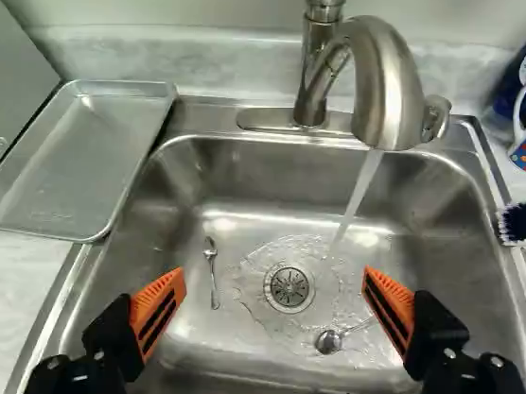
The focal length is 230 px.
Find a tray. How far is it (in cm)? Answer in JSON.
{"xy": [61, 183], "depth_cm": 35.5}
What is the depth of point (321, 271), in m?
0.510
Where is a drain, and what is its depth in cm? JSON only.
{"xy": [289, 287], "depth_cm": 50.1}
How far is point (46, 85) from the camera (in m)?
0.401
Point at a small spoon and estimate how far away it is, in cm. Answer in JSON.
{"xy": [209, 251], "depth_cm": 52.0}
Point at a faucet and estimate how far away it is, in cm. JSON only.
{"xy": [394, 117], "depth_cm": 15.6}
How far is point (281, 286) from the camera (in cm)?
50.2
